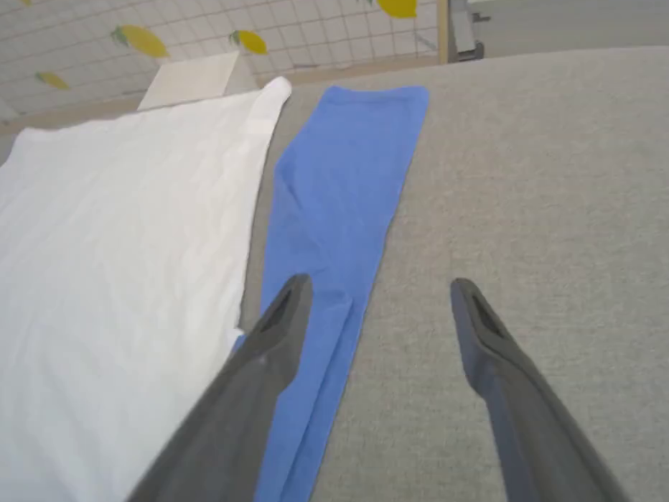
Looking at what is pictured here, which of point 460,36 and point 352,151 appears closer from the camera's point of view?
point 352,151

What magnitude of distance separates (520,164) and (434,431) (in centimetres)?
18.8

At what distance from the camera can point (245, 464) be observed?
0.065 metres

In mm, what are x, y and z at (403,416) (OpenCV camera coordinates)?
(37, 88, 185)

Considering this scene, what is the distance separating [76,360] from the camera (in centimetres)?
25.5

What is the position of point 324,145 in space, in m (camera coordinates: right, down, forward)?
(-0.008, -0.088, 0.298)

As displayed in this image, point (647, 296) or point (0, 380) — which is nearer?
point (647, 296)

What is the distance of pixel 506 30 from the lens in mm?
878

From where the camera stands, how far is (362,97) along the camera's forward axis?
32.2 cm

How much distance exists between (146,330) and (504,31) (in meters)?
1.059

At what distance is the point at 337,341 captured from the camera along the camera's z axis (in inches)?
8.11

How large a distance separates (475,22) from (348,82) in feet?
2.508

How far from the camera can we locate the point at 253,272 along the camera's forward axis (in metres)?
0.252

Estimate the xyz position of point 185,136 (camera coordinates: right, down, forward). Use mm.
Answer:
(-145, -113, 360)

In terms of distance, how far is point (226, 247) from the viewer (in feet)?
0.878

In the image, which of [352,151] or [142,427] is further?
[352,151]

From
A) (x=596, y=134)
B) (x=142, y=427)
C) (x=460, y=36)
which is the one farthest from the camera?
(x=460, y=36)

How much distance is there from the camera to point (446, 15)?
2.302ft

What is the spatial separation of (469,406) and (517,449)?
132 millimetres

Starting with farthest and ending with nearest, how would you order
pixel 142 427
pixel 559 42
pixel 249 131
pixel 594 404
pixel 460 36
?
pixel 559 42 → pixel 460 36 → pixel 249 131 → pixel 142 427 → pixel 594 404

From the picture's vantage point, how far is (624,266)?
19.3 centimetres

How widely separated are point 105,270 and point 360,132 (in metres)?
0.230

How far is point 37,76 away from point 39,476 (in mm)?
1153
